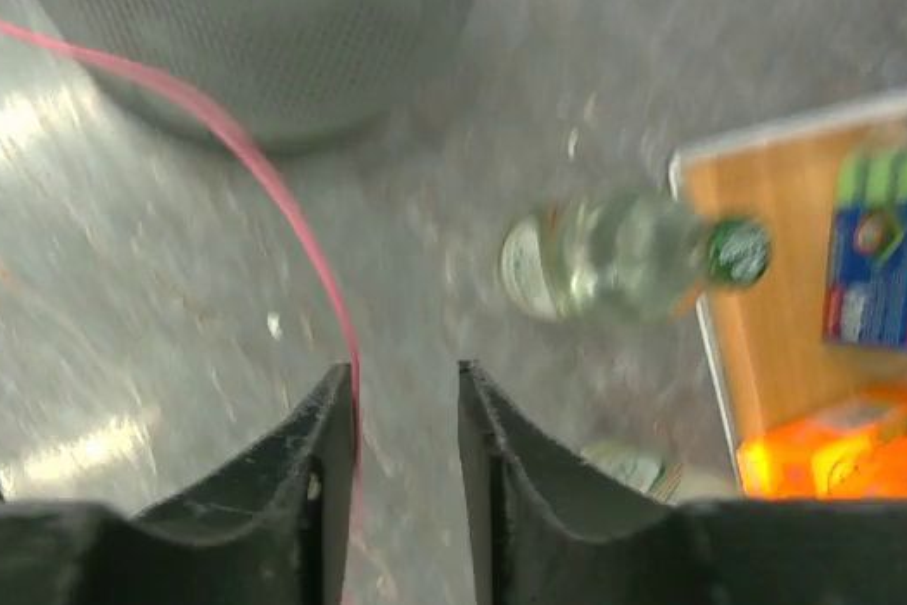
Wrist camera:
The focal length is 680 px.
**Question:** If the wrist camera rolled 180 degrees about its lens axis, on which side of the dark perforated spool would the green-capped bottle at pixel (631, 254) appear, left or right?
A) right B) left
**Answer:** B

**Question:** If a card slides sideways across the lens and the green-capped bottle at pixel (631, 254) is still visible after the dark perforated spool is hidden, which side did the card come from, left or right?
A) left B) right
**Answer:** A

